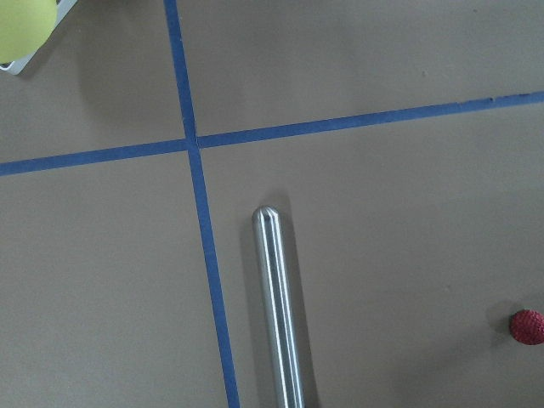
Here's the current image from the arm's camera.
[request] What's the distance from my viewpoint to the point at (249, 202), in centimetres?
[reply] The depth is 33.5 cm.
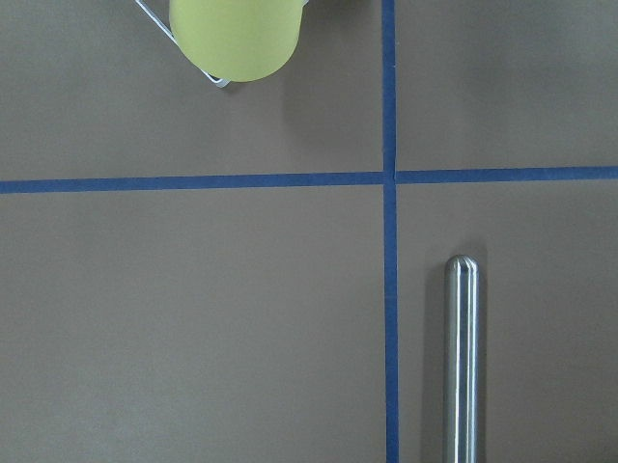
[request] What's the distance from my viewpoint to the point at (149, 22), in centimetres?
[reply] The depth is 34.3 cm.
